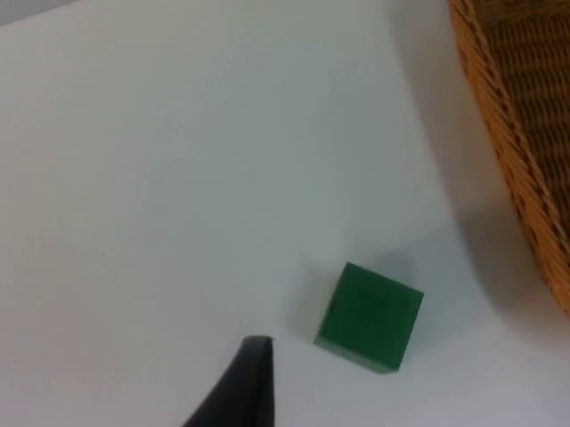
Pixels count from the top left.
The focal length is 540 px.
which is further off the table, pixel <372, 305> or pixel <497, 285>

pixel <372, 305>

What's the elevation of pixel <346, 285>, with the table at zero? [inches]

2.0

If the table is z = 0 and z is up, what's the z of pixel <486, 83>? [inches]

2.5

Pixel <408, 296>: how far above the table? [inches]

2.0

